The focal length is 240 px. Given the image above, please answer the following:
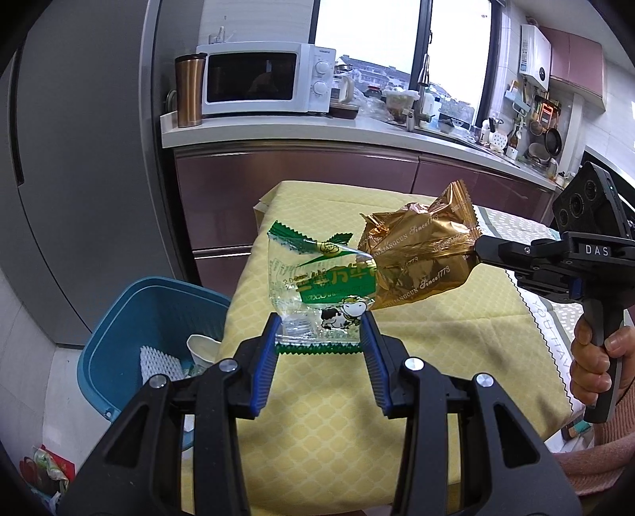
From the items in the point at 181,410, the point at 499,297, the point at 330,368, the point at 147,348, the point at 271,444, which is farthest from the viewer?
the point at 147,348

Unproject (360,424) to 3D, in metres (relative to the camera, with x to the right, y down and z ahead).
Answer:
(0.027, 0.114, 0.136)

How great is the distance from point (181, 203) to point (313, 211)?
490mm

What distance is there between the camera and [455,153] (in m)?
0.709

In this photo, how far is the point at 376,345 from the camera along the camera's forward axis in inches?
3.64

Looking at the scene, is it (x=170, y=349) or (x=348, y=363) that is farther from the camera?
(x=170, y=349)

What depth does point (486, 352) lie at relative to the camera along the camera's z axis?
0.187 m

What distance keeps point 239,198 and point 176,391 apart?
626mm

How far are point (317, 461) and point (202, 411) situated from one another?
0.361 ft

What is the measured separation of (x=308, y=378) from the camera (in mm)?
161

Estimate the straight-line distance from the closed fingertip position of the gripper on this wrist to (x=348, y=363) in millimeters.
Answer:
67

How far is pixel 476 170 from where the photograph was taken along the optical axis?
777 millimetres

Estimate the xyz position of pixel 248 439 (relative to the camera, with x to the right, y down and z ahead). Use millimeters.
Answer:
(-45, 116, 119)

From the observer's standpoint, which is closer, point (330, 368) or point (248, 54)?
point (330, 368)

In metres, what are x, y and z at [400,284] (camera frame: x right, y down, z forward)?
(0.057, 0.020, 0.166)

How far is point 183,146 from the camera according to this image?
49.6 centimetres

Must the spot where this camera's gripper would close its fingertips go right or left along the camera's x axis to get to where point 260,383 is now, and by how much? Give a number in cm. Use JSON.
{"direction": "left", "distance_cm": 2.0}

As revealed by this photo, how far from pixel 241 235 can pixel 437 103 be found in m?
1.301

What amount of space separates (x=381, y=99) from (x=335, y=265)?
125.0 cm

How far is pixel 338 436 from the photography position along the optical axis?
0.129 metres

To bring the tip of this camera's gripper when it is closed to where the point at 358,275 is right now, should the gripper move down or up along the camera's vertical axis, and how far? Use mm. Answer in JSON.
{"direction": "up", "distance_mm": 25}

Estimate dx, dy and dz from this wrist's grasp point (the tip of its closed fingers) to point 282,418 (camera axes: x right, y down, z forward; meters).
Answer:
(-0.024, 0.072, 0.003)

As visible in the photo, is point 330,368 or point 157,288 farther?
point 157,288

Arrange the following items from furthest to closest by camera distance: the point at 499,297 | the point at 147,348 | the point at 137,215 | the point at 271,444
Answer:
the point at 137,215 > the point at 147,348 > the point at 499,297 > the point at 271,444

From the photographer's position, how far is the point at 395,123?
38.59 inches

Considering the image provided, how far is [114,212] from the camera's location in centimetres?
43.7

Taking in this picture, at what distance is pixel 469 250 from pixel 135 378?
0.430m
